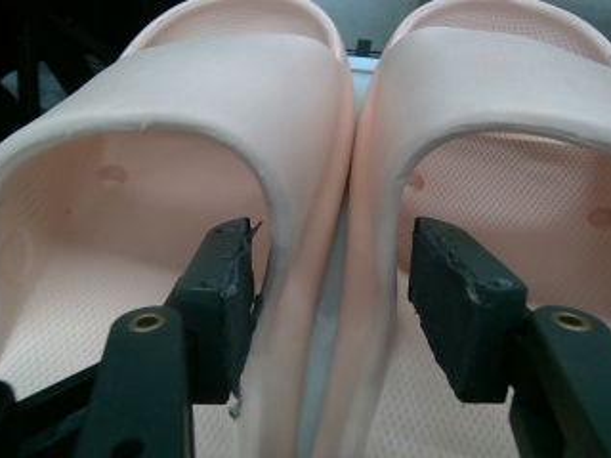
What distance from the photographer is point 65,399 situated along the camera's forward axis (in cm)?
6.4

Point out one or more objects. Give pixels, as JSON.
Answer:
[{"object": "pink slippers", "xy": [344, 144]}]

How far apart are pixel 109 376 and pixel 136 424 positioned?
0.034 ft

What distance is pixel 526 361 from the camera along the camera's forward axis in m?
0.072

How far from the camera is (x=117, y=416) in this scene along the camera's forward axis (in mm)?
51

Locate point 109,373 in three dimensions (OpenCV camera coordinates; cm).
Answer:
(-2.8, 2.0, 5.8)

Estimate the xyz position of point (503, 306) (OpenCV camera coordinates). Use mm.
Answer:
(34, 13, 73)

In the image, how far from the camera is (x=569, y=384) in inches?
2.27

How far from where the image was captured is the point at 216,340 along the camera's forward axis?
0.075 meters

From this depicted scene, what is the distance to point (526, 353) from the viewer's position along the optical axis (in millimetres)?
72

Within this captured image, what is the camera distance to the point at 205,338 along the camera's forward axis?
7.5cm

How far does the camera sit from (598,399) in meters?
0.055
